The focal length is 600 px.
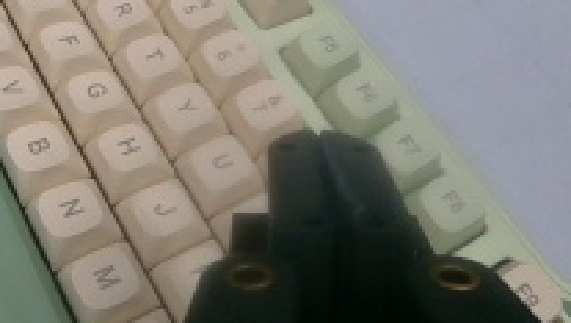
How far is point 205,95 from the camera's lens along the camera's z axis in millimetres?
161

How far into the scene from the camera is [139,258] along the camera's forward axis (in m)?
0.14

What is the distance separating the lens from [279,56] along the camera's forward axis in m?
0.18

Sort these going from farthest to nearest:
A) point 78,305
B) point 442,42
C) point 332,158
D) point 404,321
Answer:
1. point 442,42
2. point 78,305
3. point 332,158
4. point 404,321

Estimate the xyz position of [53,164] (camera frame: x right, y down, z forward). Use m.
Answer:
(-0.055, 0.001, 0.142)

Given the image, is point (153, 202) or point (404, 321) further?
point (153, 202)

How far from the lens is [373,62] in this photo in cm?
18.0

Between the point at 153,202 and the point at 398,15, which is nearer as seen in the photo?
the point at 153,202

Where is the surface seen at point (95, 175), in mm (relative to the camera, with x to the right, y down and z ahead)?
(-48, 3, 149)

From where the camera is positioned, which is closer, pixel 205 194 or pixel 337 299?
pixel 337 299

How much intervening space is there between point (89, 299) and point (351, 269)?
71mm

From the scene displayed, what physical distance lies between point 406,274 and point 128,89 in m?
0.11

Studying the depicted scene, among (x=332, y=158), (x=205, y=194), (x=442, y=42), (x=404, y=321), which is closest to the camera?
(x=404, y=321)

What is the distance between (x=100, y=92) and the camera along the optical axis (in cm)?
15.5

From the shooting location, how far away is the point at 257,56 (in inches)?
6.61

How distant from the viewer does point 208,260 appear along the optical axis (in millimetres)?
138

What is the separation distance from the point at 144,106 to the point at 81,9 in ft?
0.13

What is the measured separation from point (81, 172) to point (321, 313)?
8.5 centimetres

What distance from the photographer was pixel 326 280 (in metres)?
0.08

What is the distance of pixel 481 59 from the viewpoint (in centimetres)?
24.7

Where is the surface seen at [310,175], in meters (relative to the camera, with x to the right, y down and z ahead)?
(0.004, 0.002, 0.098)

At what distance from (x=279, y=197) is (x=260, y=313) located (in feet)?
0.09
